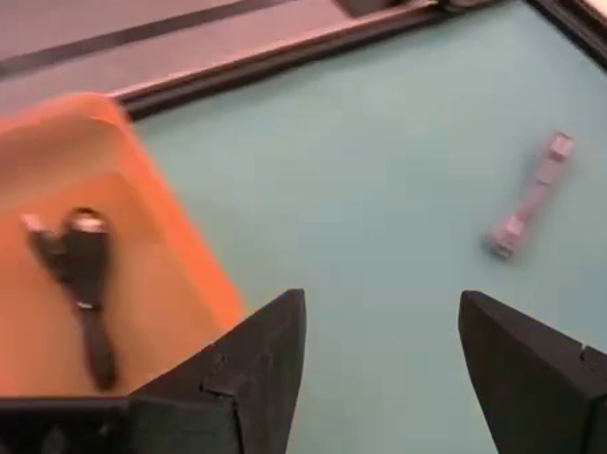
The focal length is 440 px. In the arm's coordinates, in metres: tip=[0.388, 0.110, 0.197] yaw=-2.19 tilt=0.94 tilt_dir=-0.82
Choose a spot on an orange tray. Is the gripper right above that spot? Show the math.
Orange tray: at (54, 159)
Spot straight below the gripper: (282, 427)
Gap right in the picture: about -0.175 m
Gap up in the picture: about 0.165 m
Picture right, in the arm's axes = (cos(yaw), sin(yaw)) = (cos(-2.19), sin(-2.19)) = (-0.580, -0.814)
Picture up, in the arm's axes = (-sin(yaw), cos(yaw)) = (0.814, -0.580)
Move = gap right * picture right + gap up * picture up = -0.175 * (-0.580, -0.814) + 0.165 * (0.814, -0.580) = (0.236, 0.047) m
Goal = tip + move = (0.388, 0.110) + (0.236, 0.047) = (0.624, 0.157) m
Length of the move = sqrt(0.236^2 + 0.047^2) = 0.241 m
Lined up (within 0.02 m)? 0.241 >= 0.02, so no
